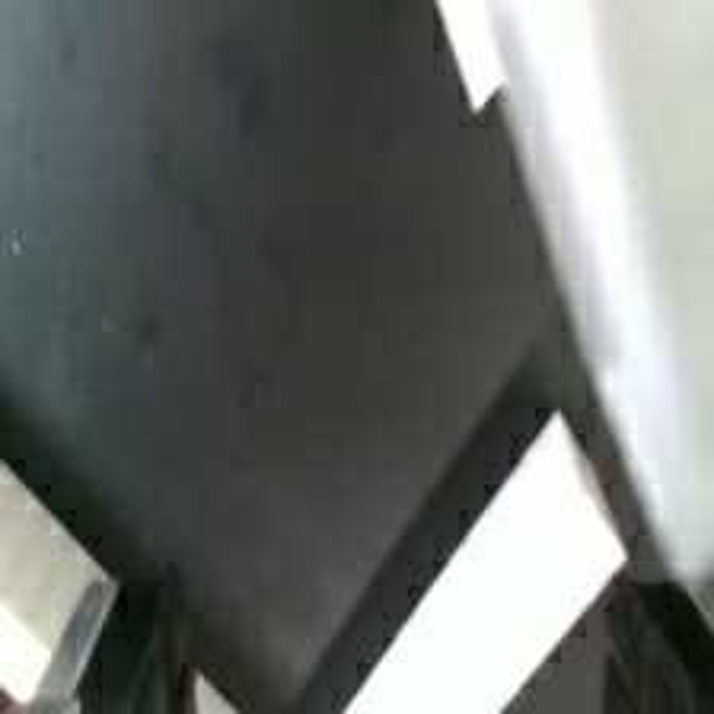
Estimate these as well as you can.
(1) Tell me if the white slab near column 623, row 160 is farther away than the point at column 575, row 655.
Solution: No
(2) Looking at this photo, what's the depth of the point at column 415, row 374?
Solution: Its depth is about 183 mm.
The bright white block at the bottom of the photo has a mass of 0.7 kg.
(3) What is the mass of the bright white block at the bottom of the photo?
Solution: The bright white block has a mass of 0.7 kg.
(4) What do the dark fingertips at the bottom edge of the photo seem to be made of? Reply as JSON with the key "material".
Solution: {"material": "rubber or soft plastic"}
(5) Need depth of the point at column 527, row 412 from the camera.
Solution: The camera is 187 mm from the point at column 527, row 412.
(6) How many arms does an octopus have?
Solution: An octopus has eight arms.
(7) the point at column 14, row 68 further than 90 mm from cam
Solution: Yes
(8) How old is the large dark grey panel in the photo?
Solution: The photo can't show how old the panel is, so I can't tell.
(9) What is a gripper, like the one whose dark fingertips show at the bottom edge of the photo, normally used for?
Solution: It is normally used for grasping and holding objects.
